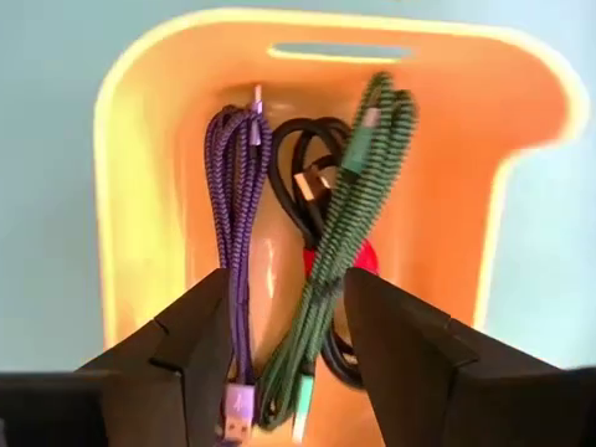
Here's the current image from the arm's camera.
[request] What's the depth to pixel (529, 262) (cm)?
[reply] ~22.4 centimetres.
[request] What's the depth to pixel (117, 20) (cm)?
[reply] ~16.4 centimetres.
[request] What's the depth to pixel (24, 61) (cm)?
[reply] ~15.9 centimetres.
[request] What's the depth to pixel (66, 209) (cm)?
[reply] ~17.3 centimetres.
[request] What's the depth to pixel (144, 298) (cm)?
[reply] ~14.0 centimetres.
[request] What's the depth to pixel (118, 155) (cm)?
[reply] ~11.1 centimetres.
